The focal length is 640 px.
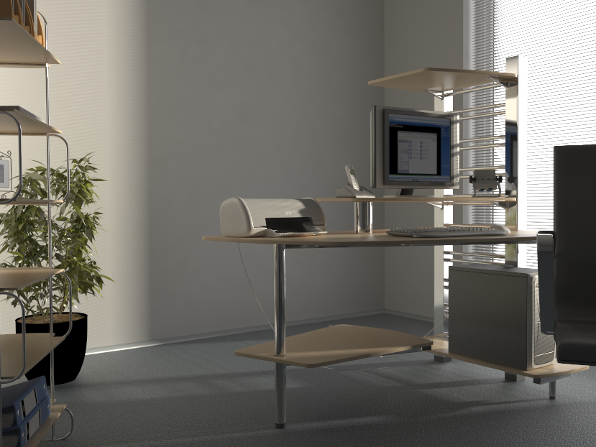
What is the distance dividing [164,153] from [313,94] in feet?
4.08

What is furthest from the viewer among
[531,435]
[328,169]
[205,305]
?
[328,169]

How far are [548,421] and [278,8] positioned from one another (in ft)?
10.5

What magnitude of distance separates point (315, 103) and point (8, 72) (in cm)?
205

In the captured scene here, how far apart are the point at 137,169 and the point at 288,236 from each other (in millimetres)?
1701

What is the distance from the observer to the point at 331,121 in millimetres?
4730

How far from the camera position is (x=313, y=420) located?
2.53 meters

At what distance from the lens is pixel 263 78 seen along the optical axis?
14.4 ft

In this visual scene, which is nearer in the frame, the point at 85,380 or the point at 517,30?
the point at 85,380

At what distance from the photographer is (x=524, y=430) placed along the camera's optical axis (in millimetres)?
2394

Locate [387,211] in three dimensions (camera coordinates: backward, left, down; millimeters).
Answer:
(-5024, -705, -94)

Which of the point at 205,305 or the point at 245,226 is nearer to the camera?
the point at 245,226

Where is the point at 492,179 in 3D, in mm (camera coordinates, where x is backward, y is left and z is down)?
(-3048, -936, -213)

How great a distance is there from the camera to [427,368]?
10.9ft

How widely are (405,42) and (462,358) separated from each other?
2730 mm

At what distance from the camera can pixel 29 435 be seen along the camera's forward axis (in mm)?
1990

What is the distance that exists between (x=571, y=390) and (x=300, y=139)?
2499mm

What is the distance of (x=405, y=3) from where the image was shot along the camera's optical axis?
189 inches

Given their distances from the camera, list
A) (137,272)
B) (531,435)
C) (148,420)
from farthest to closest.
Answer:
(137,272) → (148,420) → (531,435)

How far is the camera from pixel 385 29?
4.99 metres

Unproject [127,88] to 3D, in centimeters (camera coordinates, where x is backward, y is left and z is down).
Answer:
(-385, 102, -81)

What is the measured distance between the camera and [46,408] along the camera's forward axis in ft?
7.14
